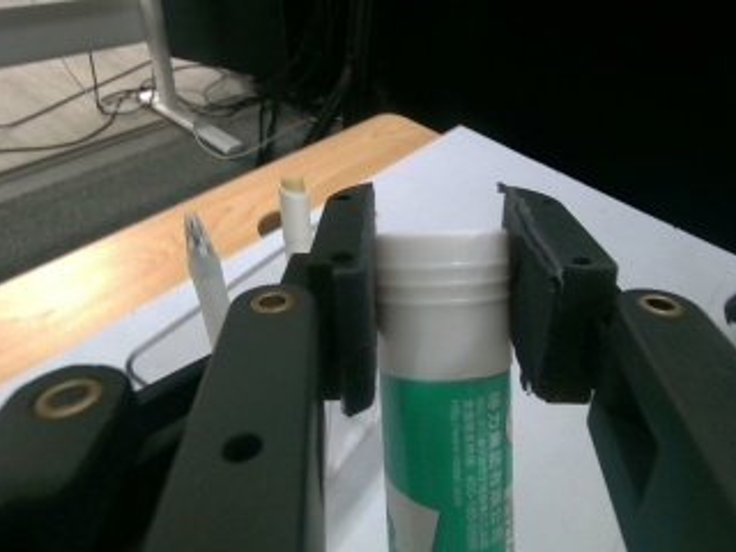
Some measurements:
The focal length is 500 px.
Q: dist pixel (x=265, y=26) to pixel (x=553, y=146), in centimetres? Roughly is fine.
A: 106 centimetres
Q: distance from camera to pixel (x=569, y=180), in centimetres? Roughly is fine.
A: 51 centimetres
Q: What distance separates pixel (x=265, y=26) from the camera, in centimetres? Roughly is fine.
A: 168 centimetres
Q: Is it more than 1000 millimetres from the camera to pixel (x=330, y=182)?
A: nope
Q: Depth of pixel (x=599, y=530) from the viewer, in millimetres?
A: 247 millimetres
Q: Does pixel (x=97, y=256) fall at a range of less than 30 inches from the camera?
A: yep
